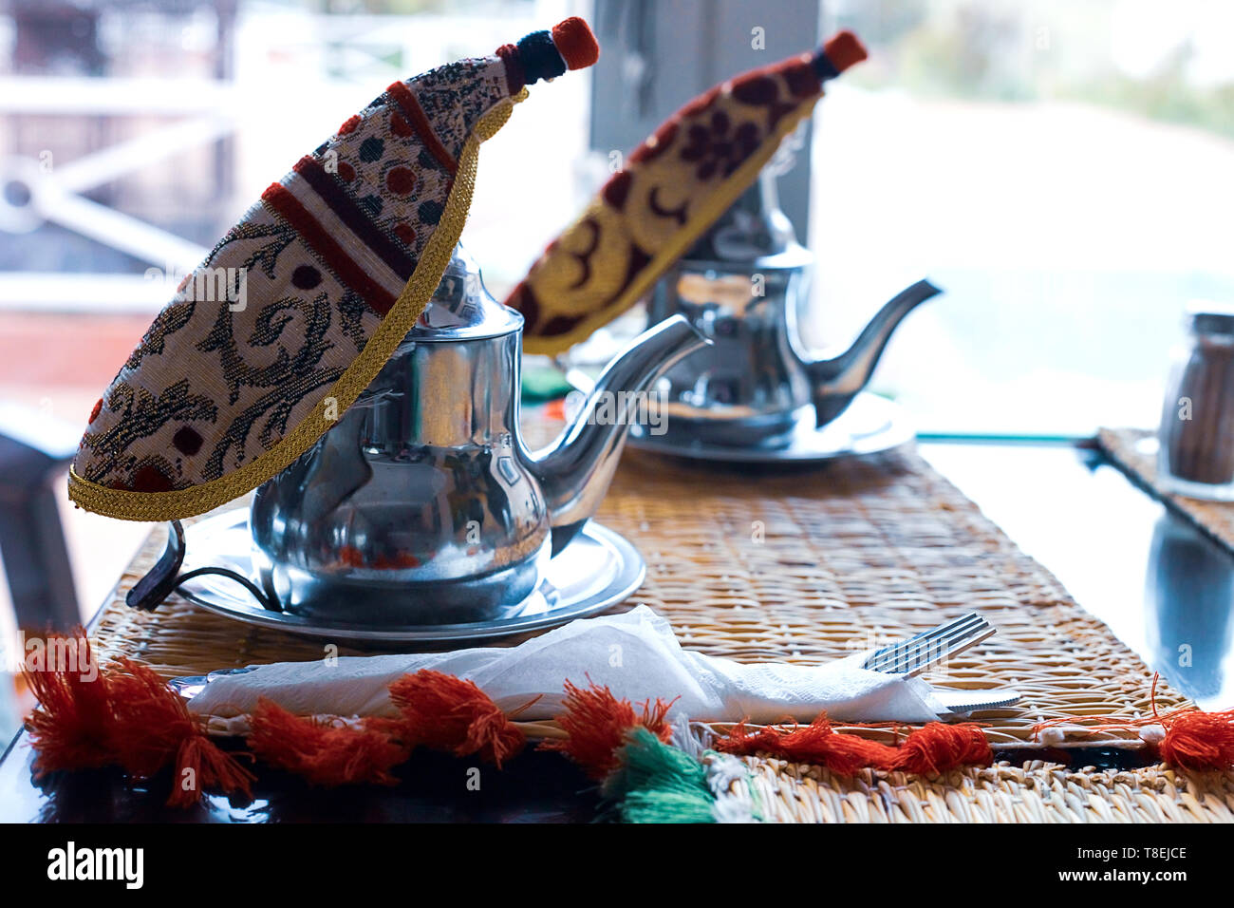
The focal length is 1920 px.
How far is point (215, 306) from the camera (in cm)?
49.0
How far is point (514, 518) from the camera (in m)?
0.530
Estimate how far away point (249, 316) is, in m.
0.489
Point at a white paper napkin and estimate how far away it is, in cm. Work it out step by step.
Pixel: (603, 661)
Opposite edges: (208, 686), (929, 686)
Apparent size = 929 - 208 = 721 px
True size ≈ 18.5 cm
Depth = focal length * true size / apparent size = 1920 * 18.5 / 721 = 49.3 cm
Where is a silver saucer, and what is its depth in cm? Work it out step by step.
Pixel: (550, 605)
Opposite edges: (183, 587), (634, 587)
Apparent size = 634 - 183 = 451 px
True size ≈ 13.4 cm
Depth = focal length * true size / apparent size = 1920 * 13.4 / 451 = 57.0 cm
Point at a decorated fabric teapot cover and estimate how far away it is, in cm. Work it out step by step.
Pixel: (307, 292)
Opposite edges: (106, 514), (566, 21)
Apparent size = sqrt((566 - 106)^2 + (514 - 21)^2) = 674 px
True size ≈ 17.3 cm
Depth = focal length * true size / apparent size = 1920 * 17.3 / 674 = 49.3 cm
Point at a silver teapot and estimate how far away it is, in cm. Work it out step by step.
Pixel: (445, 476)
Opposite edges: (275, 602), (679, 316)
Apparent size = sqrt((679 - 275)^2 + (602 - 316)^2) = 495 px
True size ≈ 13.4 cm
Depth = focal length * true size / apparent size = 1920 * 13.4 / 495 = 52.0 cm
